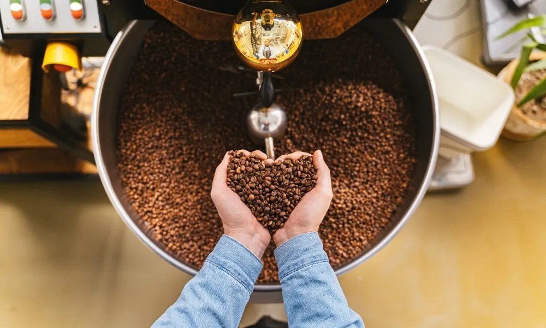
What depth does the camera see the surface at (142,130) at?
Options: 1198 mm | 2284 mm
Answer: 1198 mm
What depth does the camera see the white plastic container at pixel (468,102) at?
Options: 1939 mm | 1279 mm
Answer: 1279 mm
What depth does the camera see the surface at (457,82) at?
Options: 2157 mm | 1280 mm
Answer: 1280 mm
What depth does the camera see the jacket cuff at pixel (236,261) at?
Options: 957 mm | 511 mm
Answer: 957 mm
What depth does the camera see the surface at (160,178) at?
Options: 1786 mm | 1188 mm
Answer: 1188 mm
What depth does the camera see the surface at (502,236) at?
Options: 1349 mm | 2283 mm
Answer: 1349 mm
